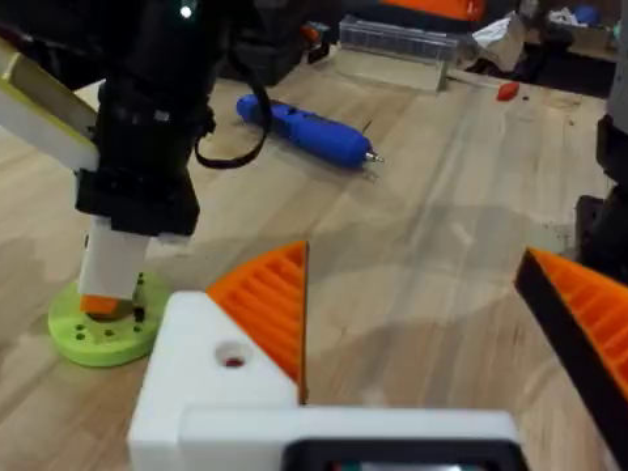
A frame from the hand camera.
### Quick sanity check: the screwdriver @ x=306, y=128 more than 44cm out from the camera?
Yes.

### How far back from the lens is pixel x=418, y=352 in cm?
Approx. 36.7cm.

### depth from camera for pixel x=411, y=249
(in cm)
Approx. 47.0cm.

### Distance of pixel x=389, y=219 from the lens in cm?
Approx. 50.8cm.

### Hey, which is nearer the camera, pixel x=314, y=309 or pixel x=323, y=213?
Pixel x=314, y=309.

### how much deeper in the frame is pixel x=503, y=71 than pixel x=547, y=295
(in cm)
Approx. 134.9cm.

